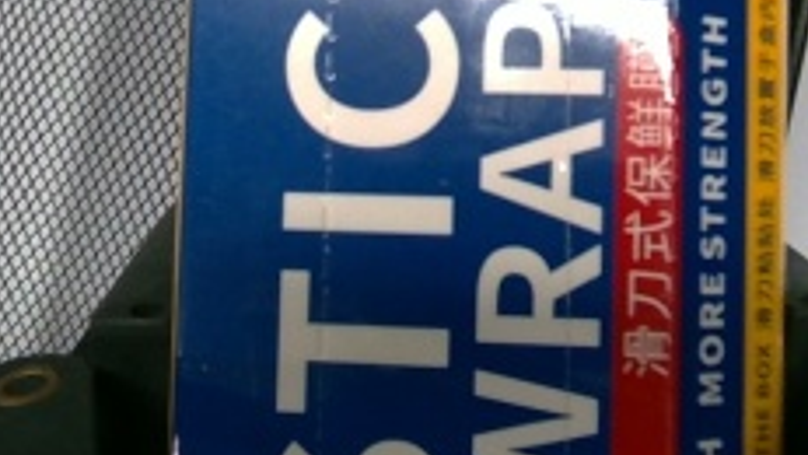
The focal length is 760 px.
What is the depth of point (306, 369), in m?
0.066
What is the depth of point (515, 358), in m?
0.064
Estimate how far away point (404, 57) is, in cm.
6.5
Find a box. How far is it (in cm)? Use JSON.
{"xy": [480, 355], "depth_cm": 6.4}
